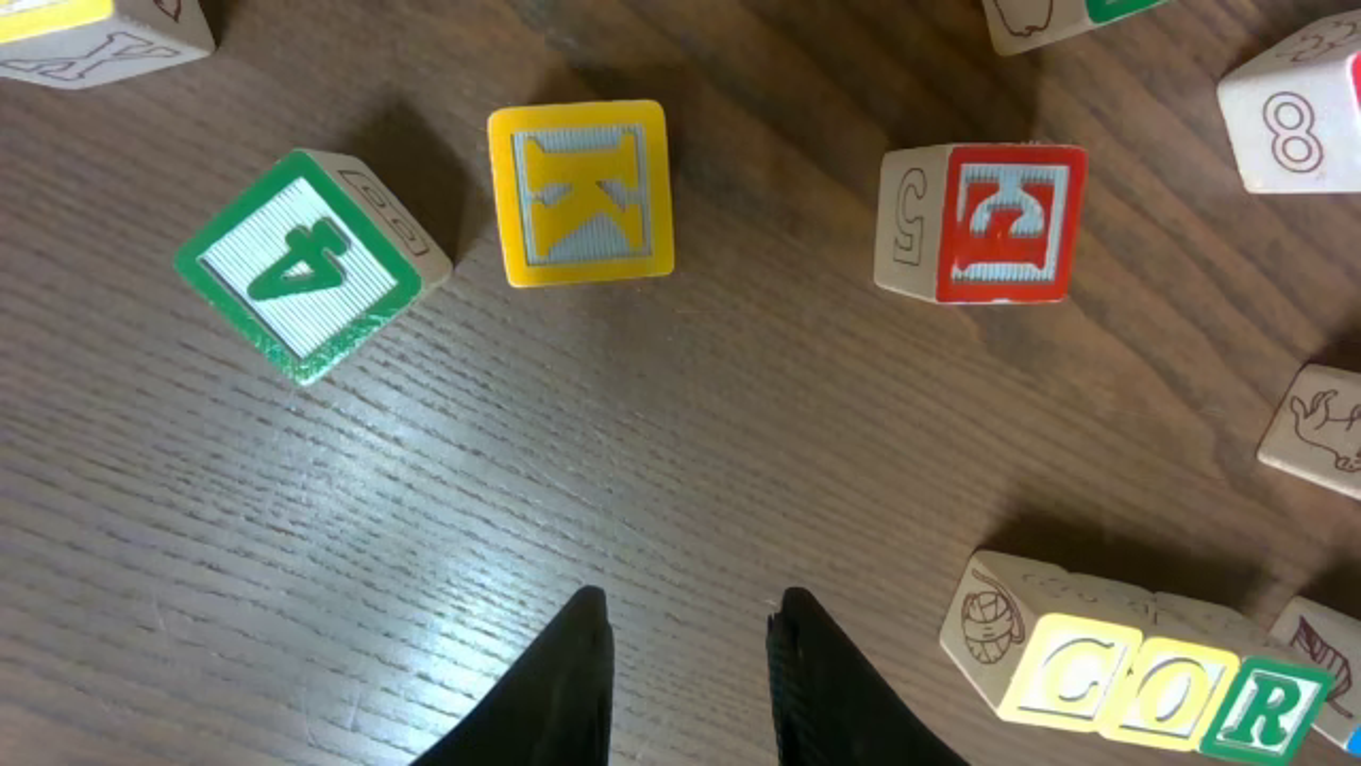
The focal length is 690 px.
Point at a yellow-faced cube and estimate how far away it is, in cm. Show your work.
Location: (579, 152)
Endpoints: (575, 105), (590, 280)
Size in pixels = √((590 - 575)² + (280 - 105)²) = 176 px
Physical size ≈ 3.0 cm
Depth = focal length · physical size / size in pixels = 690 · 3.0 / 176 = 11.8 cm
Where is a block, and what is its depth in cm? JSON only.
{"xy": [313, 262], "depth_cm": 11.7}
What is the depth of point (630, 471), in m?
0.167
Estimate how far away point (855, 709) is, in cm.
6.2
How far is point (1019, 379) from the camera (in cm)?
17.5
